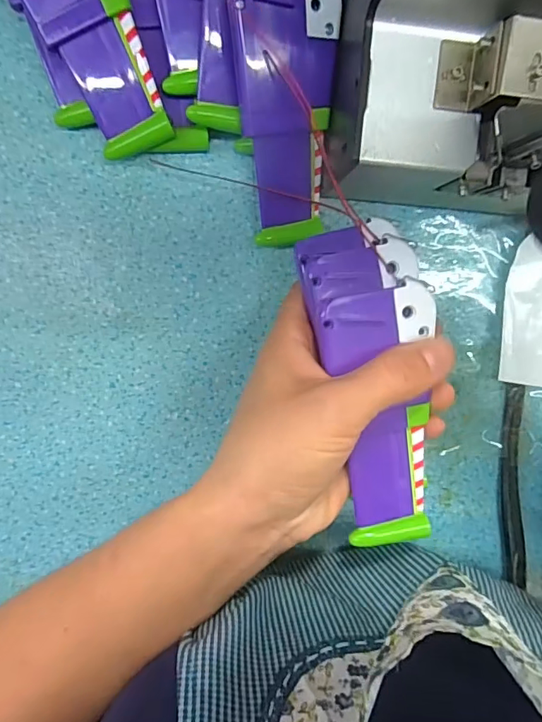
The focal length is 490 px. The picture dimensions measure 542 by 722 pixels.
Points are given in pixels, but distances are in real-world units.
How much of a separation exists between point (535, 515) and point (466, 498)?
5.0cm

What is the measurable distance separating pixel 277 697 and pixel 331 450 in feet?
0.320

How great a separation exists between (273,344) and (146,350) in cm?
9.1

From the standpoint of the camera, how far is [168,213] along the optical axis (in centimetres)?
26.9

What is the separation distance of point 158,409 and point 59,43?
19.0 centimetres

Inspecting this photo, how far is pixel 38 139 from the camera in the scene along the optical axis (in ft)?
0.848

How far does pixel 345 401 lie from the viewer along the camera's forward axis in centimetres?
18.5

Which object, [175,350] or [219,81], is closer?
[219,81]

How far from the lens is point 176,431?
28.8 centimetres

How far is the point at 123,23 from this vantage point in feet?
0.747

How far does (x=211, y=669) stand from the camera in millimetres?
195

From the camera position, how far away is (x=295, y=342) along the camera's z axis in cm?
22.1

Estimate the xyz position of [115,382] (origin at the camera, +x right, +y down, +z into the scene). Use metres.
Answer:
(-0.090, 0.012, 0.280)

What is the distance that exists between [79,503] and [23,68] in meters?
0.241

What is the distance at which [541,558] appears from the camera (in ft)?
1.052

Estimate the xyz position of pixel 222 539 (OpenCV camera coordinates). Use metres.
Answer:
(-0.020, 0.075, 0.203)

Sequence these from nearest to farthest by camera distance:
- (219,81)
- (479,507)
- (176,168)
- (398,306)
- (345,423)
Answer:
(345,423) → (398,306) → (219,81) → (176,168) → (479,507)

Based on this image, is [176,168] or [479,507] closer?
[176,168]

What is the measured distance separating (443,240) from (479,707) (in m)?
0.225

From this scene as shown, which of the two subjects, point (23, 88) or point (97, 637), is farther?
point (23, 88)

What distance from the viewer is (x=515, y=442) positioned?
0.303 metres

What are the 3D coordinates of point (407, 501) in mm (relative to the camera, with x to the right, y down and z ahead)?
(64, 66, 228)

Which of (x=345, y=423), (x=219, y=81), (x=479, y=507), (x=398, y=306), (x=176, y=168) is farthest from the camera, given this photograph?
(x=479, y=507)
